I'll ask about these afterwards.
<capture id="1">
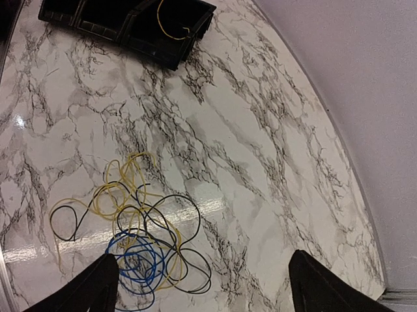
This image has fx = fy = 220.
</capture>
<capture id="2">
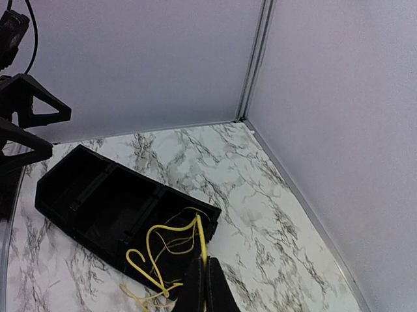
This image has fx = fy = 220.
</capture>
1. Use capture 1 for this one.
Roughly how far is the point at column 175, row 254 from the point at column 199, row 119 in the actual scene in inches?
about 8.8 inches
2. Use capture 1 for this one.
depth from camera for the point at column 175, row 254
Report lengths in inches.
about 11.5 inches
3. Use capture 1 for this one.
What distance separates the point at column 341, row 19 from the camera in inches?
about 15.8 inches
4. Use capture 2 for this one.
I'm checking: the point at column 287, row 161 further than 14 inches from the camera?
yes
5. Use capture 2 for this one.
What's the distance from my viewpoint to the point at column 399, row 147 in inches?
about 11.4 inches
